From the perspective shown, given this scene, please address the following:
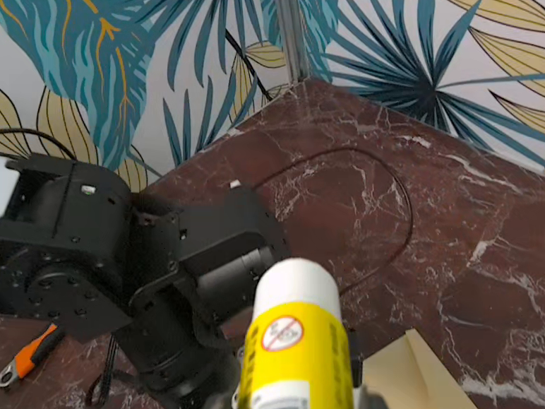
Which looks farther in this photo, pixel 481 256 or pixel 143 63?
pixel 143 63

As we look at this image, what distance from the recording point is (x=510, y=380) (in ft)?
1.600

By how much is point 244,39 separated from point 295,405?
850 millimetres

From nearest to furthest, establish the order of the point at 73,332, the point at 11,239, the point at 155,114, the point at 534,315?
the point at 11,239
the point at 73,332
the point at 534,315
the point at 155,114

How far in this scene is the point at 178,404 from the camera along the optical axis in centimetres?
33.6

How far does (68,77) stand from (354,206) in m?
0.453

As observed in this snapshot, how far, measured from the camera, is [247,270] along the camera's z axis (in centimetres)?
29.3

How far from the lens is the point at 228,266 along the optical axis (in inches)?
11.56

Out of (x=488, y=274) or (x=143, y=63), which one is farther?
(x=143, y=63)

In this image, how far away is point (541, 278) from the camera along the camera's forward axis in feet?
1.811

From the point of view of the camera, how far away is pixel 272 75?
96.0cm

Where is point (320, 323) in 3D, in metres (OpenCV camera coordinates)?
(0.011, 0.025, 0.112)

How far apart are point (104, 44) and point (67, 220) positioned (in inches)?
20.61

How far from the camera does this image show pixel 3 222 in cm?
24.9

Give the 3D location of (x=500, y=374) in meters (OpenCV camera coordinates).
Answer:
(0.232, 0.157, 0.494)

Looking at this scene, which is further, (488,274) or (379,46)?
(379,46)

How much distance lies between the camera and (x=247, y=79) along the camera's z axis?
922 mm

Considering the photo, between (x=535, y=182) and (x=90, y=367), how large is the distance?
61.5 centimetres

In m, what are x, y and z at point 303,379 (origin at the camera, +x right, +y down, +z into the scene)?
(0.006, 0.031, 0.098)

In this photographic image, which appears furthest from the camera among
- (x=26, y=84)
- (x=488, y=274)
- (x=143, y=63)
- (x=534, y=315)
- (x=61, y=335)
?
(x=143, y=63)

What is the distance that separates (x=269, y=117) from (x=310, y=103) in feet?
0.270

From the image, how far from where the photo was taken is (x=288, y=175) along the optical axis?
0.756 m

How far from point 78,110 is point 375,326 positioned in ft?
1.709
